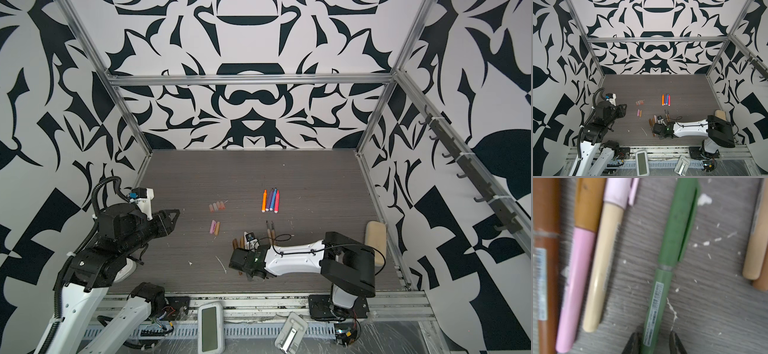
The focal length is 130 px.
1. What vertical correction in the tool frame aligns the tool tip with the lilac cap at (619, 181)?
Around 3.8 in up, I think.
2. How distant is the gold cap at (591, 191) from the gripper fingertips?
roughly 4.0 in
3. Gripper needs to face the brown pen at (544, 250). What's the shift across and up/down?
2.6 in to the left and 2.4 in up.
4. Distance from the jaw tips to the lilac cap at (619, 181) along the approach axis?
1.0 in.
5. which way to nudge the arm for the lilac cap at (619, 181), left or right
Left for the lilac cap at (619, 181).
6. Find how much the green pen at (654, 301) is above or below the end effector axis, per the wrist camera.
1.2 in up relative to the gripper axis.
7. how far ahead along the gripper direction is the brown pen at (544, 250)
Roughly 0.5 in ahead of the tips.
